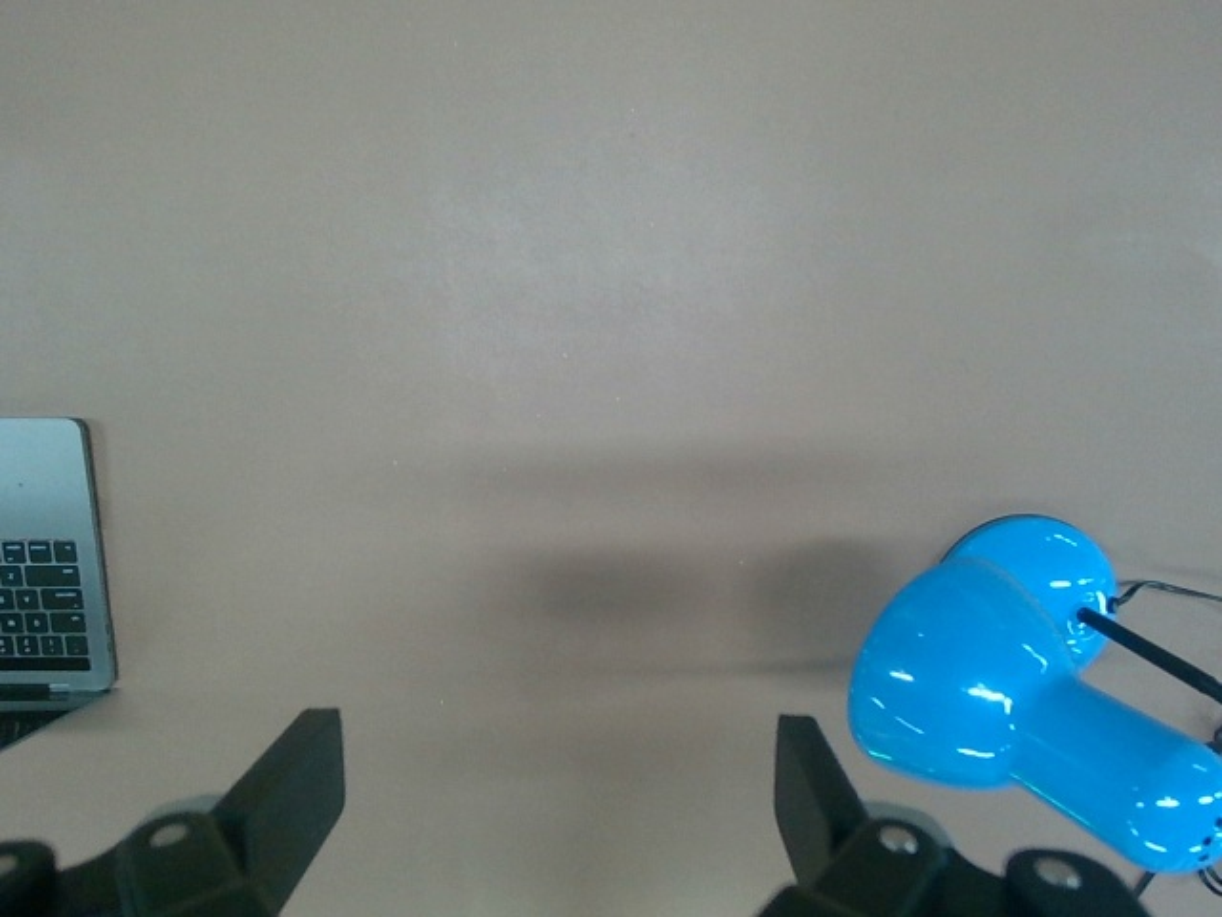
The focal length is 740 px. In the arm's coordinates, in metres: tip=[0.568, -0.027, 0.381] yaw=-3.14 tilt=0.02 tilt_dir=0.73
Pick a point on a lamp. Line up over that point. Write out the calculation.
Lamp: pixel (969, 696)
Spot straight below the gripper: (605, 473)
Error right in the picture ≈ 0.165 m
Error up in the picture ≈ -0.066 m
Picture right, in the arm's axes = (cos(yaw), sin(yaw)) = (cos(-3.14), sin(-3.14)) = (-1.000, -0.002)
Picture up, in the arm's axes = (-sin(yaw), cos(yaw)) = (0.002, -1.000)
Move = error right × picture right + error up × picture up = 0.165 × (-1.000, -0.002) + (-0.066) × (0.002, -1.000) = (-0.165, 0.066) m
Goal = tip + move = (0.568, -0.027) + (-0.165, 0.066) = (0.403, 0.039) m
Distance to move = √((-0.165)² + 0.066²) = 0.178 m
Lined up before moving (within 0.02 m)? 0.178 ≥ 0.02, so no
